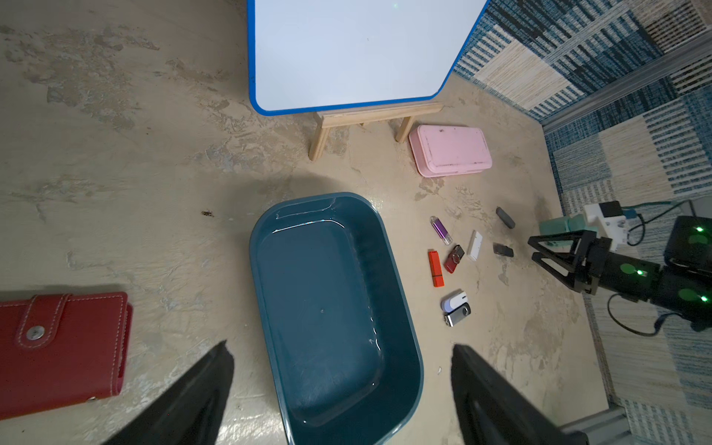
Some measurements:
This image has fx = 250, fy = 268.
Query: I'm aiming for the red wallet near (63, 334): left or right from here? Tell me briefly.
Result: Left, that's it.
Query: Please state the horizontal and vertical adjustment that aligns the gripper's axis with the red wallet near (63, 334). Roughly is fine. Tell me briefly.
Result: The gripper should go 23 cm left and 8 cm down.
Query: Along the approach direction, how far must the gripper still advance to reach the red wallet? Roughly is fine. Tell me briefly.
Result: 7 cm forward.
